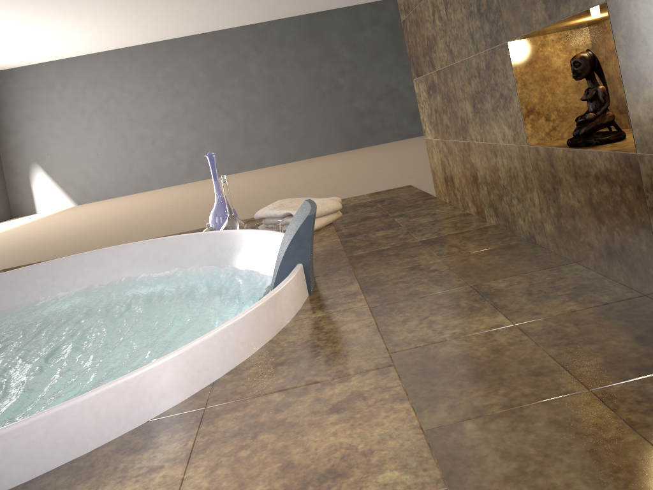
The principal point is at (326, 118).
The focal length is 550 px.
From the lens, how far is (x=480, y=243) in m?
2.10

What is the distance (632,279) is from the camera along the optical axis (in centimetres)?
139

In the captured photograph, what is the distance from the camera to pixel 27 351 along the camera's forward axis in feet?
5.26

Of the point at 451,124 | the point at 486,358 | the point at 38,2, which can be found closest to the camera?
the point at 486,358

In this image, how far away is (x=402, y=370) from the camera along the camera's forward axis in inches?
47.5

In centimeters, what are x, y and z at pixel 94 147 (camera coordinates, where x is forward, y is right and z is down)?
(940, -396, 49)

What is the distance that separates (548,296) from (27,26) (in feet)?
23.8

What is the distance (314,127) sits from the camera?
9.64 m

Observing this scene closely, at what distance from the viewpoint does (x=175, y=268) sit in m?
2.29

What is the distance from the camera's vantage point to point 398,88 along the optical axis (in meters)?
9.75

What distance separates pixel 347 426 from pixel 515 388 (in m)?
0.41

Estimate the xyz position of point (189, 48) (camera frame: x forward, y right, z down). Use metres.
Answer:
(9.54, -2.37, -1.20)

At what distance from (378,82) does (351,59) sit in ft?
2.07

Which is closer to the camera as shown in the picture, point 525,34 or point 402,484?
point 402,484

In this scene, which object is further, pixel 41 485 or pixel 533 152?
pixel 533 152

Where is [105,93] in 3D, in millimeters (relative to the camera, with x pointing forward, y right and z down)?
(9433, -3782, -423)

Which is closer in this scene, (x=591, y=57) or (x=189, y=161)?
(x=591, y=57)

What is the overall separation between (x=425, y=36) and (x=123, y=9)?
540 cm

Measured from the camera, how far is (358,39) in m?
9.72

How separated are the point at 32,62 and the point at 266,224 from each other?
8.37 metres

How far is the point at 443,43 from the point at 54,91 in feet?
28.1

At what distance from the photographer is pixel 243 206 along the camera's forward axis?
4.72m

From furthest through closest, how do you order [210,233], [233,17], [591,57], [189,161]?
[189,161]
[233,17]
[210,233]
[591,57]
